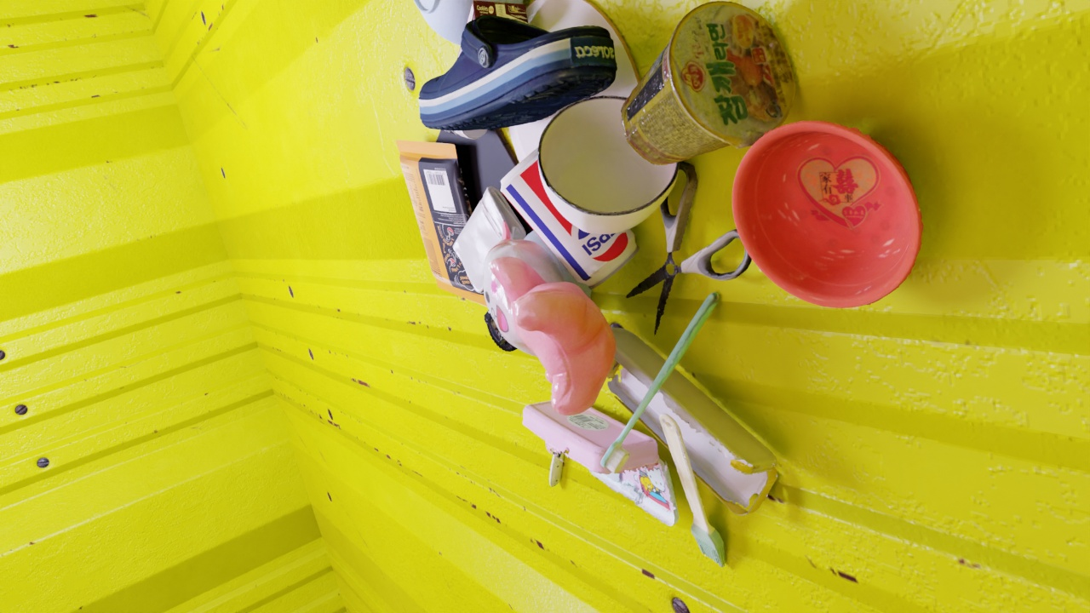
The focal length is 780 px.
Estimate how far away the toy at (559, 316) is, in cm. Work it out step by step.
Edge pixels: (495, 246), (599, 390)
Physical size parallel to the image plane ≈ 16.9 cm
Apparent size = √((599 - 495)² + (390 - 246)²) = 178 px
Depth = focal length × physical size / apparent size = 780 × 16.9 / 178 = 74.1 cm
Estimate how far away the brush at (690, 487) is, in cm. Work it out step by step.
Edge pixels: (662, 414), (721, 566)
Physical size parallel to the image plane ≈ 15.4 cm
Apparent size = √((721 - 662)² + (566 - 414)²) = 163 px
Depth = focal length × physical size / apparent size = 780 × 15.4 / 163 = 73.7 cm
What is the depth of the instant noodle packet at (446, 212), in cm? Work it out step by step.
Edge pixels: (425, 142), (462, 297)
Physical size parallel to the image plane ≈ 21.1 cm
Apparent size = √((462 - 425)² + (297 - 142)²) = 159 px
Depth = focal length × physical size / apparent size = 780 × 21.1 / 159 = 103.5 cm
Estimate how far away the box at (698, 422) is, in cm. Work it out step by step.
Edge pixels: (612, 331), (772, 486)
Physical size parallel to the image plane ≈ 20.7 cm
Apparent size = √((772 - 612)² + (486 - 331)²) = 223 px
Depth = focal length × physical size / apparent size = 780 × 20.7 / 223 = 72.4 cm
